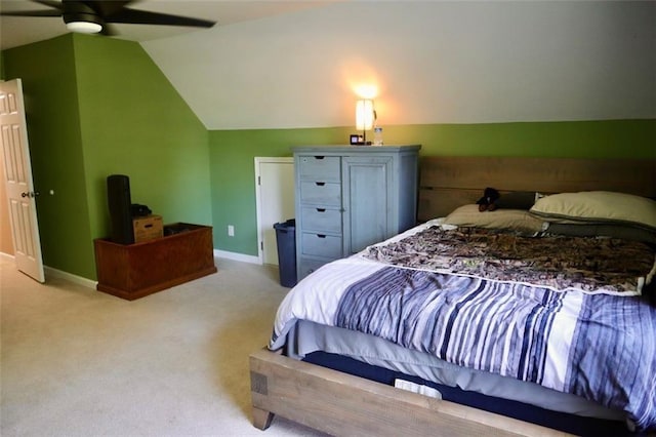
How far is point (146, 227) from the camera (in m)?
4.184
